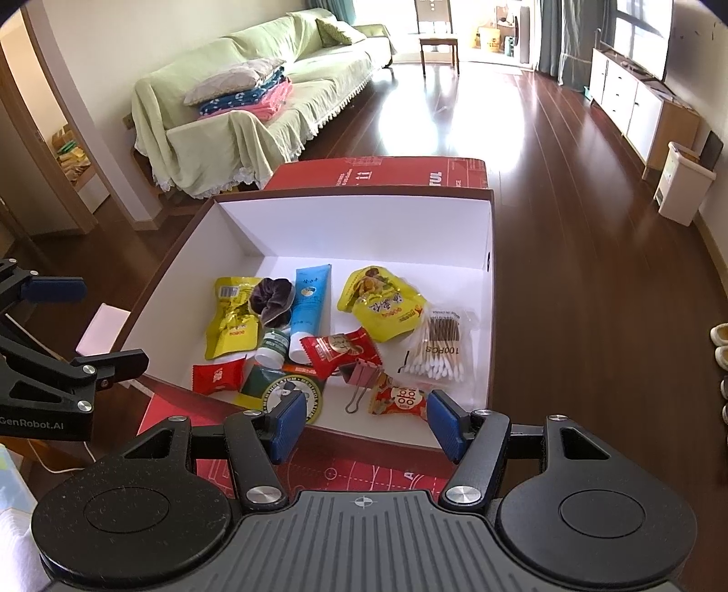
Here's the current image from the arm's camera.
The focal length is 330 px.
Q: Depth of the surface at (x=629, y=213) from the viewer?
A: 4.4 feet
B: 7.3 feet
C: 12.3 feet
A: A
Q: Depth of the surface at (x=514, y=320) from the viewer?
A: 6.9 feet
B: 2.0 feet
C: 1.1 feet
D: 3.7 feet
A: D
Q: Depth of the surface at (x=610, y=123) from the viewer?
A: 10.9 feet
B: 6.2 feet
A: B
Q: Depth of the surface at (x=208, y=388) from the viewer?
A: 0.8 feet
B: 0.4 feet
C: 0.5 feet
D: 1.1 feet
A: D
Q: Depth of the surface at (x=91, y=239) from the viewer?
A: 10.4 feet
B: 4.3 feet
C: 2.8 feet
D: 6.7 feet
A: D
